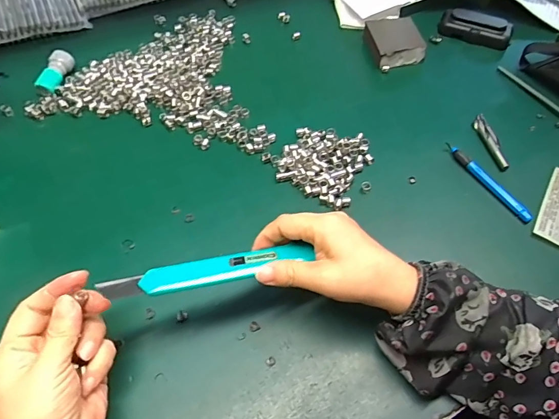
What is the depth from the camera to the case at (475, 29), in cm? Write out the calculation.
Opposite edges: (440, 18), (511, 37)
Real size parallel to the image plane ≈ 10.6 cm
Size in pixels = √((511 - 440)² + (37 - 18)²) = 73 px
Focal length ≈ 400 px
Distance from the camera = focal length × real size / size in pixels = 400 × 10.6 / 73 = 58.1 cm
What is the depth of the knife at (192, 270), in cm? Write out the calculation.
Opposite edges: (98, 292), (314, 252)
Real size parallel to the image plane ≈ 16.2 cm
Size in pixels = √((314 - 98)² + (292 - 252)²) = 220 px
Distance from the camera = focal length × real size / size in pixels = 400 × 16.2 / 220 = 29.5 cm
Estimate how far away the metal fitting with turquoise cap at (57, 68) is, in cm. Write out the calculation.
Opposite edges: (67, 51), (45, 90)
Real size parallel to the image plane ≈ 5.4 cm
Size in pixels = √((67 - 45)² + (90 - 51)²) = 45 px
Distance from the camera = focal length × real size / size in pixels = 400 × 5.4 / 45 = 48.0 cm
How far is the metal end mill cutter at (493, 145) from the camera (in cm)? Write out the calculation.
Opposite edges: (475, 117), (508, 168)
Real size parallel to the image plane ≈ 7.1 cm
Size in pixels = √((508 - 475)² + (168 - 117)²) = 61 px
Distance from the camera = focal length × real size / size in pixels = 400 × 7.1 / 61 = 46.6 cm
